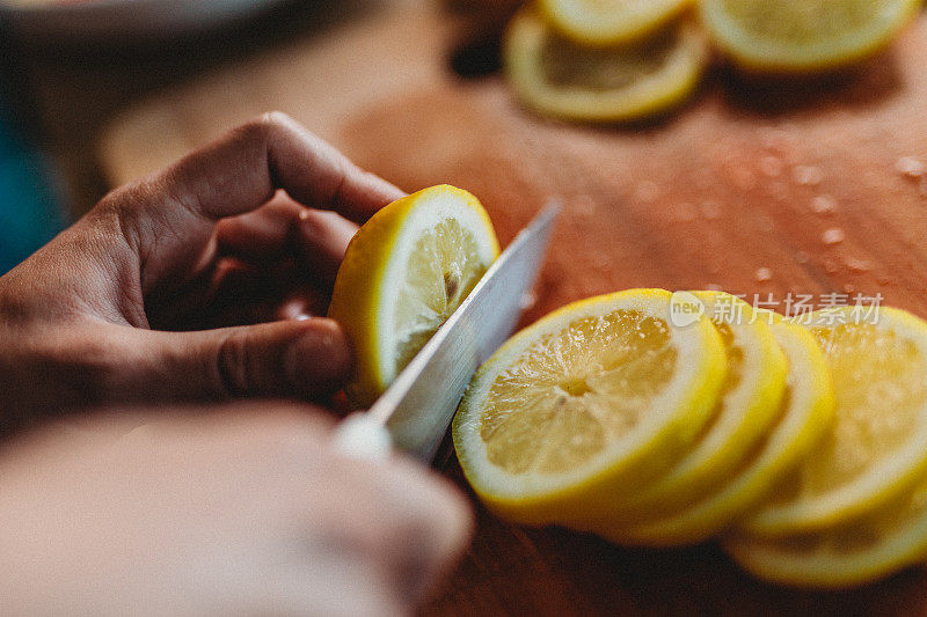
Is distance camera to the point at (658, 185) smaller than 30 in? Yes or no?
Yes
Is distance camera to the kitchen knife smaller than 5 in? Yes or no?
No
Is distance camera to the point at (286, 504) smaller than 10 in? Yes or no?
Yes
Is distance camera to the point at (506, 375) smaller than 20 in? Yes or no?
Yes
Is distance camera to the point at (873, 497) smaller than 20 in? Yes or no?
Yes
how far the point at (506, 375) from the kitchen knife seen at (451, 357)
0.6 in
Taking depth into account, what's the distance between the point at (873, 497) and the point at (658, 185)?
5.5 in
